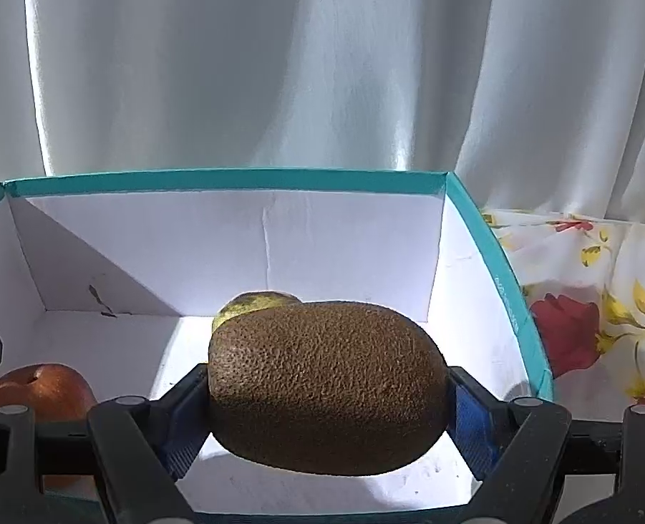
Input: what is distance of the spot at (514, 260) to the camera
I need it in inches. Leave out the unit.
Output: 15.4
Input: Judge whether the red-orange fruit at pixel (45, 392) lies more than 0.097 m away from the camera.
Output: Yep
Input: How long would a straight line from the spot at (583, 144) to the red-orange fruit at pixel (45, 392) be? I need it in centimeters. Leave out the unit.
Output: 41.9
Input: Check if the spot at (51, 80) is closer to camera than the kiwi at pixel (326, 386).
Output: Nope
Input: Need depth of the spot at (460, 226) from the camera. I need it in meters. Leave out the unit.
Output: 0.267
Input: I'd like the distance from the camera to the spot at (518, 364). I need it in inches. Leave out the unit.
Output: 7.3
